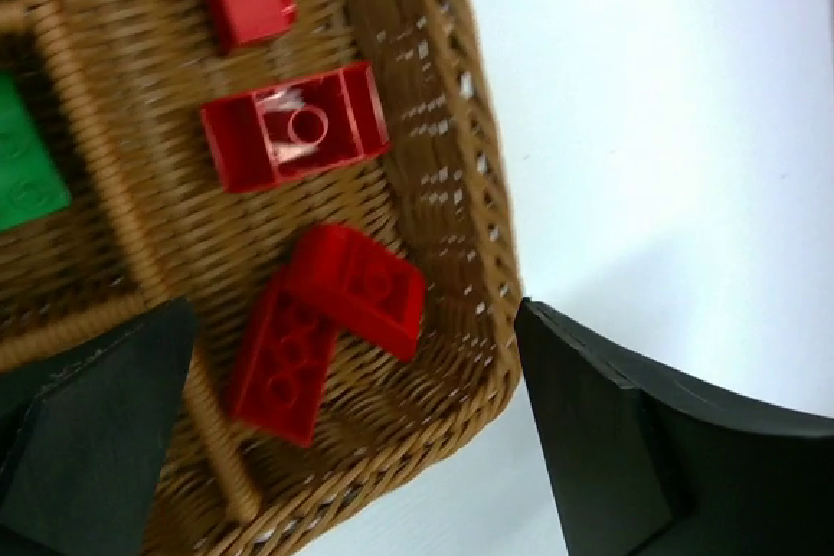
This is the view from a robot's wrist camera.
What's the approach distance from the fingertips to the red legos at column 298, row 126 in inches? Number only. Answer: 2.7
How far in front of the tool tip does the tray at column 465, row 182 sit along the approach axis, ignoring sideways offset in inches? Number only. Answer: 2.8
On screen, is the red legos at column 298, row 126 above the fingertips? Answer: yes
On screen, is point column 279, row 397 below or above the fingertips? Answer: below
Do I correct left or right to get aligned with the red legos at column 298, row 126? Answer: left
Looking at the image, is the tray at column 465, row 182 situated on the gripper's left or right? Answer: right
